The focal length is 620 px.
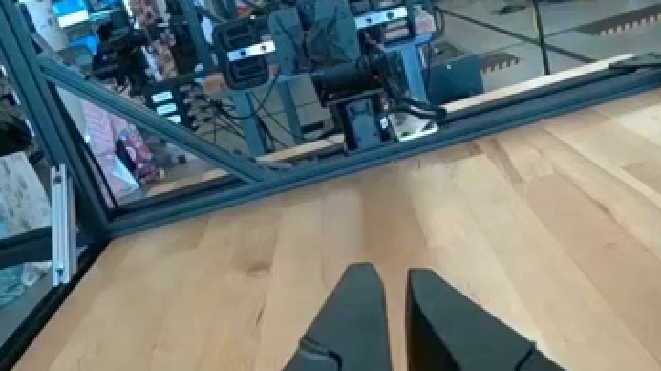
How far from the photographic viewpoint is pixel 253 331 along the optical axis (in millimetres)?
478

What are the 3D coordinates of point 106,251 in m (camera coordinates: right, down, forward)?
(-0.271, 0.080, 0.753)

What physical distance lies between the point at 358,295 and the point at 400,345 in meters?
0.010

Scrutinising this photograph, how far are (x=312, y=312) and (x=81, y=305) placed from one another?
0.284 meters

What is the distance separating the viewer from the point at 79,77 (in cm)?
73.6

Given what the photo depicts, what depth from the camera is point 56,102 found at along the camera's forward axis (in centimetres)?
74.3

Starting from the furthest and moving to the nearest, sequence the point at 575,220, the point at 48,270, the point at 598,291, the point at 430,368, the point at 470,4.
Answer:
the point at 470,4 → the point at 48,270 → the point at 575,220 → the point at 598,291 → the point at 430,368

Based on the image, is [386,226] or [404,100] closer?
[386,226]

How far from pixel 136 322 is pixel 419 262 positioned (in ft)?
0.843

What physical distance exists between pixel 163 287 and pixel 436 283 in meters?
0.547

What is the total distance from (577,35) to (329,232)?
3.893 m

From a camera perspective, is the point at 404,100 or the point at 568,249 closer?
the point at 568,249

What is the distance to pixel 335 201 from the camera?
68.1 centimetres

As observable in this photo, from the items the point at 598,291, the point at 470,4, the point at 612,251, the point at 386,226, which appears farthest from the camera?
the point at 470,4

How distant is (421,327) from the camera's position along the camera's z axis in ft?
0.282

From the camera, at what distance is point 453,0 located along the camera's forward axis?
4833 millimetres

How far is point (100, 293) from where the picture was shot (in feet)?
2.102

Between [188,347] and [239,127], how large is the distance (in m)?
1.761

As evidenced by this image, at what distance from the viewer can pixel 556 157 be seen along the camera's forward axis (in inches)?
24.19

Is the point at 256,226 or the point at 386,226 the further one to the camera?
the point at 256,226

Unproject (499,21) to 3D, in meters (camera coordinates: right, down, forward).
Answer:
(1.235, -1.188, 4.509)

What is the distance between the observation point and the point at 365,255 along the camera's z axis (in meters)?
0.542

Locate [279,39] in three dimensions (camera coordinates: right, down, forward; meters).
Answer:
(-0.046, -0.134, 0.576)
